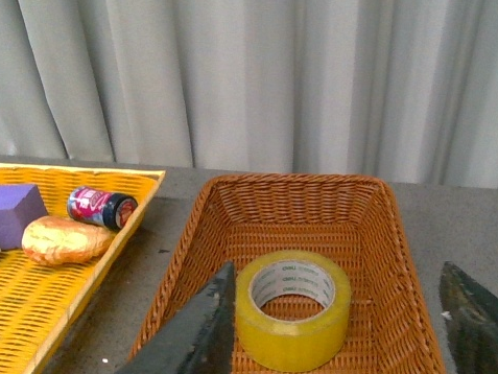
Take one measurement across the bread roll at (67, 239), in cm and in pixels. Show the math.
Real size ≈ 5.0 cm
Edges: (67, 219), (67, 261)
Size in pixels = 261 - 219 = 42 px
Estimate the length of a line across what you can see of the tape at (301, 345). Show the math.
Real size ≈ 11.7 cm
Edges: (293, 250), (293, 371)
Size in pixels = 371 - 250 = 121 px
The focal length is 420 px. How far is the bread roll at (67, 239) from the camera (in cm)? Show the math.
Distance = focal length × real size / size in pixels = 420 × 5.0 / 42 = 50.0 cm
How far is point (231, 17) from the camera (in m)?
0.58
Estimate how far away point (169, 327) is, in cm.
8.0
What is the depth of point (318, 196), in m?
0.56
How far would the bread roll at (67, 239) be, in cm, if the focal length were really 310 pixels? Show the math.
Distance = focal length × real size / size in pixels = 310 × 5.0 / 42 = 36.9 cm
